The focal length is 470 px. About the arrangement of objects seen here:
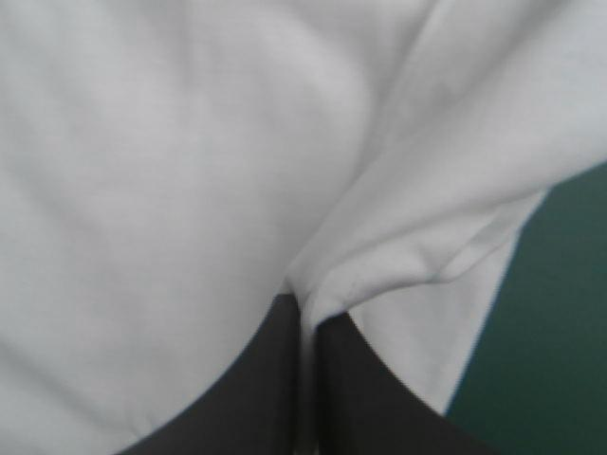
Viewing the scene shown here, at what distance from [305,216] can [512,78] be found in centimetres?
8.2

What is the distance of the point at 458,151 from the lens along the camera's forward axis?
146 millimetres

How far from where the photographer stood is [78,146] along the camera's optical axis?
0.181 meters

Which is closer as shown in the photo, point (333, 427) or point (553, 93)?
point (333, 427)

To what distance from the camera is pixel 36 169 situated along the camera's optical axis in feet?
0.606

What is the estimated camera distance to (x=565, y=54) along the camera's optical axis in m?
0.141

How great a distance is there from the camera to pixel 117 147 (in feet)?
0.589

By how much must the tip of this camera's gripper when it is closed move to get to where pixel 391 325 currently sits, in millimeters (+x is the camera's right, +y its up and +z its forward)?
(30, -10, 44)

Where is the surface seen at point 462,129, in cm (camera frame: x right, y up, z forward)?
(5.0, 2.4, 14.8)

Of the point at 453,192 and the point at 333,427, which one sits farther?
the point at 453,192

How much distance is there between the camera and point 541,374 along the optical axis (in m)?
0.170

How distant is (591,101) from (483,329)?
0.084 metres

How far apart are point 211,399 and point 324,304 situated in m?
0.043

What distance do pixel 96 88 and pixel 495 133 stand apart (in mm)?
143

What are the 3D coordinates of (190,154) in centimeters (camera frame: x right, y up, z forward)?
(-4.2, 1.9, 17.6)

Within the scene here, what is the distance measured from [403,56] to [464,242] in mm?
65

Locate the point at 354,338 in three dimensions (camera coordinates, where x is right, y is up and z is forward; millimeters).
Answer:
(10, -27, 95)

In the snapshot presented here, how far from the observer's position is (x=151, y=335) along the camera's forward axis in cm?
18.6

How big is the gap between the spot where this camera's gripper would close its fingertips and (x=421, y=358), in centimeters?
6.6

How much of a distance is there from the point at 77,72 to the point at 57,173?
0.040 metres

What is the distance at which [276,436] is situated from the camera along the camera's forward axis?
0.206 ft

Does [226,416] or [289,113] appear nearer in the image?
[226,416]

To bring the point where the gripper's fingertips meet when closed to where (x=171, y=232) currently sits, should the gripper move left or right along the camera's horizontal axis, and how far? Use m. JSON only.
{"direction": "left", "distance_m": 0.052}

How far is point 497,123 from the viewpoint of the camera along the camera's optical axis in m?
0.144

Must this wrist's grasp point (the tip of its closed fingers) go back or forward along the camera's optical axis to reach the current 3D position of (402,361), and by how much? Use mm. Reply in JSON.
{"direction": "forward", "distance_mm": 45}
